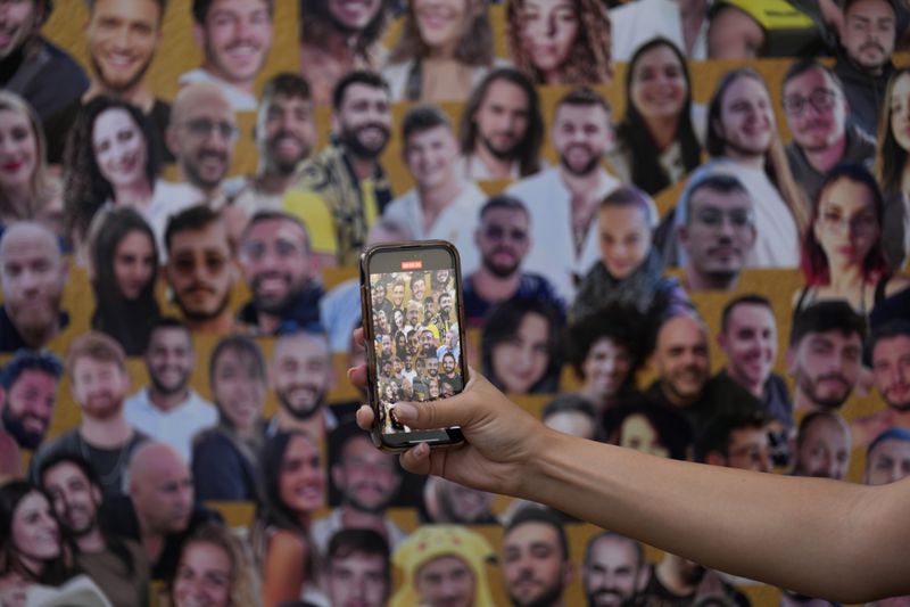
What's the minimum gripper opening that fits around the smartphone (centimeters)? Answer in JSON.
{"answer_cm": 7.3}
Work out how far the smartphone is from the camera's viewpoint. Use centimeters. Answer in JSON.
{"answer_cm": 117.8}
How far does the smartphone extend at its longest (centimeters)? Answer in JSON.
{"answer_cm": 15.3}
